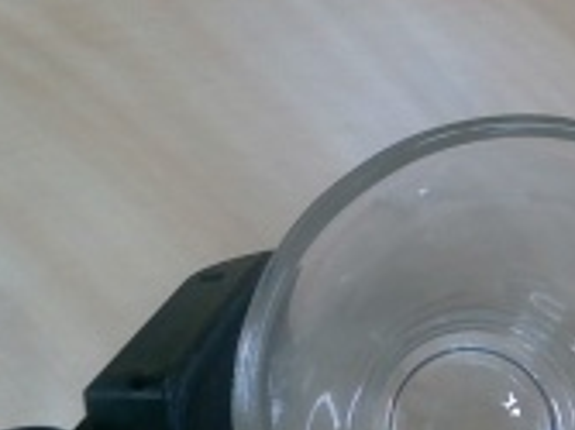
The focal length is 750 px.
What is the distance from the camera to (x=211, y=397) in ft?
0.265

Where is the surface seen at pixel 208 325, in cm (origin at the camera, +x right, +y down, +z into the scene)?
(-0.8, 1.2, 8.4)

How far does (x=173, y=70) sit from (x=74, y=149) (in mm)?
43

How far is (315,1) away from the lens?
0.929 ft

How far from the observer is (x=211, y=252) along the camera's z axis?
25.2 centimetres

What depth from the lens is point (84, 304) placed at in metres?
0.250

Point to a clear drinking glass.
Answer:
(528, 397)

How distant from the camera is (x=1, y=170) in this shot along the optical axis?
268 millimetres

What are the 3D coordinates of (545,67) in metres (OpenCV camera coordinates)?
(0.095, -0.055, 0.267)

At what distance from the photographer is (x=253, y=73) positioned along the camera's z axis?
275 millimetres

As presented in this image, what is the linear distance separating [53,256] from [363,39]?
0.128 metres

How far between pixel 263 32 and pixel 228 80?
0.023 m

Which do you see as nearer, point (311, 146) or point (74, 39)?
point (311, 146)

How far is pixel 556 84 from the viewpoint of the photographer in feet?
0.867

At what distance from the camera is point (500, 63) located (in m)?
0.269
